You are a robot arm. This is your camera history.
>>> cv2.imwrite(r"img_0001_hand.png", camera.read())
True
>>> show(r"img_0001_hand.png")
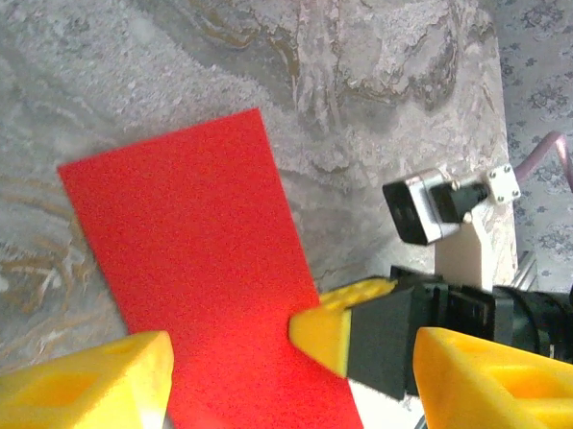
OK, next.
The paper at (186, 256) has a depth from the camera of 0.185 metres.
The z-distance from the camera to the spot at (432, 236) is 0.210 metres.
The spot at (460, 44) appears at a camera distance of 0.407 metres.
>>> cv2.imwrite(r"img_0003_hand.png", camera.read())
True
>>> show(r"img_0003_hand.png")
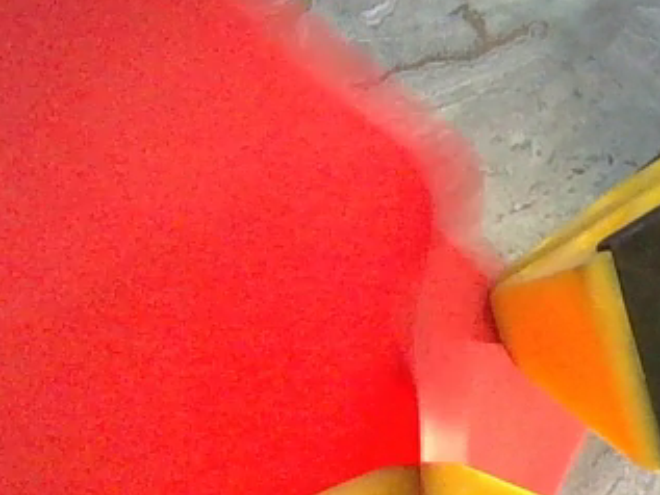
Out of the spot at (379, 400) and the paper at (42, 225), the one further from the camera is the spot at (379, 400).
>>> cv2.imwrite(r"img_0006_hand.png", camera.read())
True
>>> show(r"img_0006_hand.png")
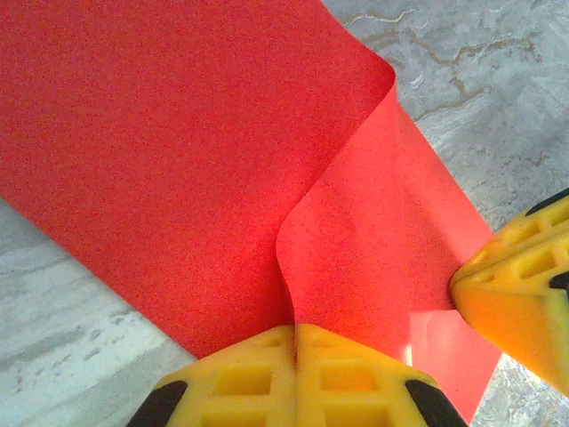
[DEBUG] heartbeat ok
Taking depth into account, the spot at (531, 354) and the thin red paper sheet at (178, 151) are 0.109 metres apart.
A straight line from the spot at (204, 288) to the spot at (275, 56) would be 0.066 metres long.
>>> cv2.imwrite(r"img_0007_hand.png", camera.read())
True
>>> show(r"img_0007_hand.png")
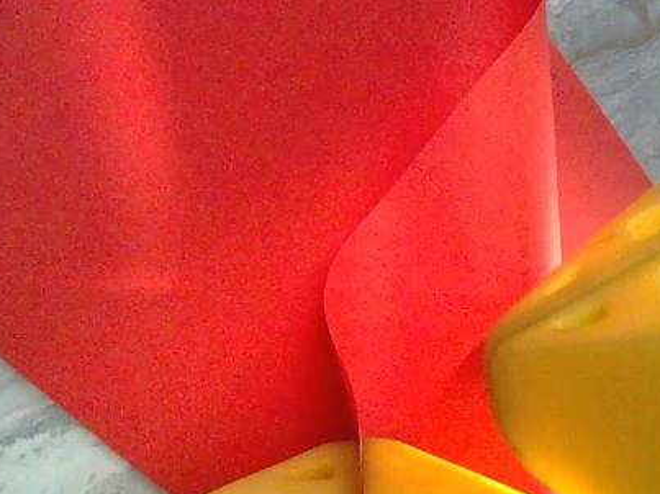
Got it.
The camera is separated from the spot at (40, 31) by 0.081 metres.
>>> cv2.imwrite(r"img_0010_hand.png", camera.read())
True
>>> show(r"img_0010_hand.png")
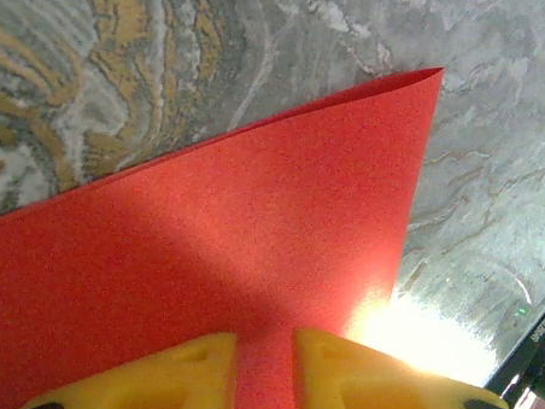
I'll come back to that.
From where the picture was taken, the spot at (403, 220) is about 0.118 metres away.
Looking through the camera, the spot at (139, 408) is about 0.073 metres away.
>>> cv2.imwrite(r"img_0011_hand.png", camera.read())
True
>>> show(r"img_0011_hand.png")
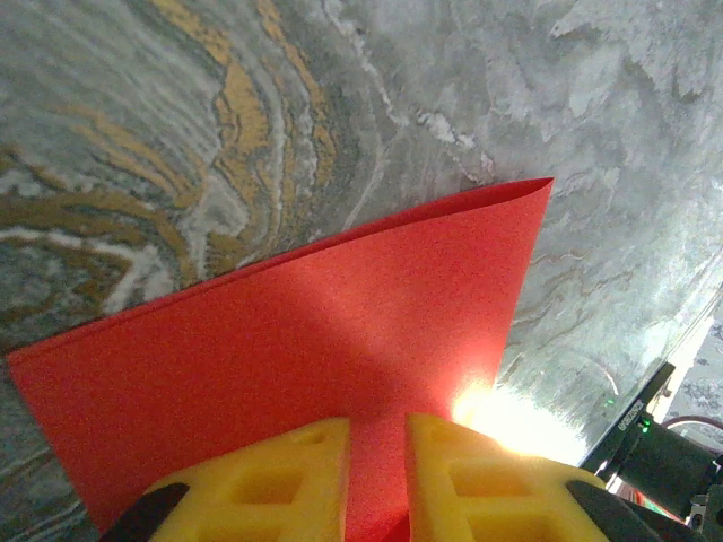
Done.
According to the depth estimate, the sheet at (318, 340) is 0.073 metres from the camera.
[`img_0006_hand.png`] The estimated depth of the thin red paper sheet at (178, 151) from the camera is 0.086 metres.
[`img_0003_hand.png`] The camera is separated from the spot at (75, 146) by 0.123 metres.
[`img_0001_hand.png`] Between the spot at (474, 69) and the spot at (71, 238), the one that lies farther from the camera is the spot at (474, 69).
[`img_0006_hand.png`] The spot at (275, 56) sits 0.098 metres from the camera.
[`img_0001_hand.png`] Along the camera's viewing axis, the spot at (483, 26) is 0.450 metres out.
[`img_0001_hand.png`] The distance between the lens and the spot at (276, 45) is 0.229 metres.
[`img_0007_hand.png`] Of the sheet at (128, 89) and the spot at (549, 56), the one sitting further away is the spot at (549, 56).
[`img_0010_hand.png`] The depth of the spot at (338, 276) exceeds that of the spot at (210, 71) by 0.045 metres.
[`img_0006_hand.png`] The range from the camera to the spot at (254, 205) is 0.092 metres.
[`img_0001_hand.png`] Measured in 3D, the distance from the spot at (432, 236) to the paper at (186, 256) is 0.133 metres.
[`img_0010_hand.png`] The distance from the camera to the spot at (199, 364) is 0.075 metres.
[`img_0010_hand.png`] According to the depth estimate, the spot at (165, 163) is 0.062 metres from the camera.
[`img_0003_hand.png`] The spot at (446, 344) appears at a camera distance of 0.146 metres.
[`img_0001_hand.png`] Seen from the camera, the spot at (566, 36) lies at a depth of 0.498 metres.
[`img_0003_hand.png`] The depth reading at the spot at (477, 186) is 0.152 metres.
